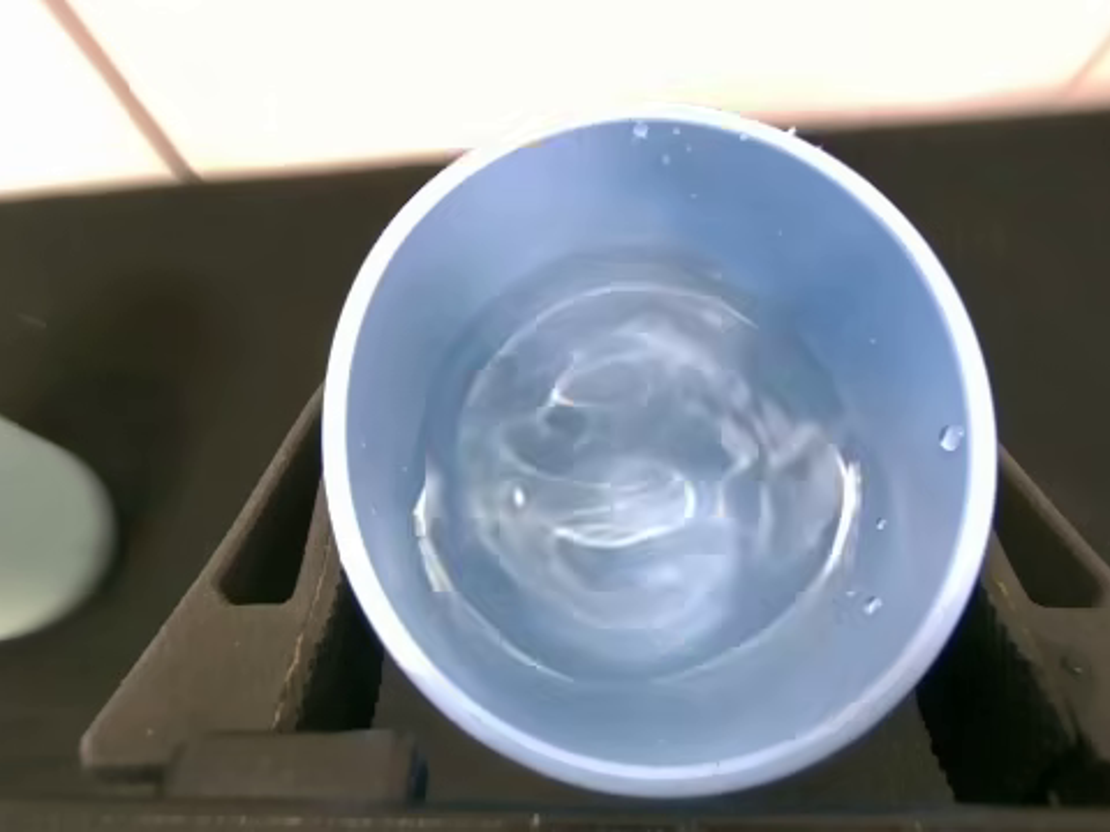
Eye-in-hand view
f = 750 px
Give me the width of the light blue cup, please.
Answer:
My estimate is 68 mm.
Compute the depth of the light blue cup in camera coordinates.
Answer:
93 mm, roughly.
